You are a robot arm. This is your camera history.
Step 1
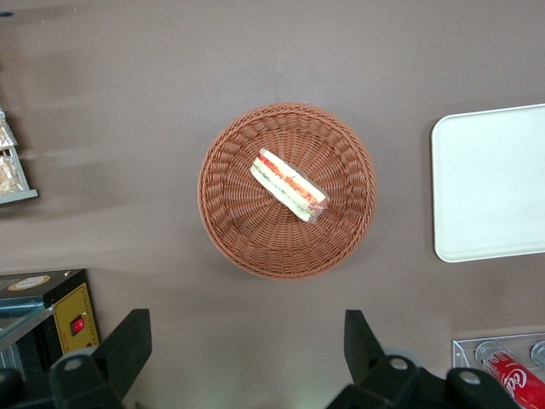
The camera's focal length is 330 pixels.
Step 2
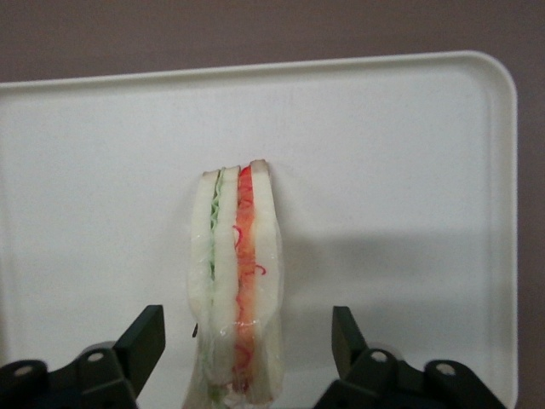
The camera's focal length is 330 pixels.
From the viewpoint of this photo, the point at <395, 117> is 227 mm away.
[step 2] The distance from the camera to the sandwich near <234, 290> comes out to 164 mm.
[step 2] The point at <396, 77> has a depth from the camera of 225 mm.
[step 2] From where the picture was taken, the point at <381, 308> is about 237 mm away.
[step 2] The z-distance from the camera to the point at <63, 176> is 238 mm.
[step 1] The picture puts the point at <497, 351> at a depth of 625 mm.
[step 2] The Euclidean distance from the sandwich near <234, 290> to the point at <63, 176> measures 165 mm.
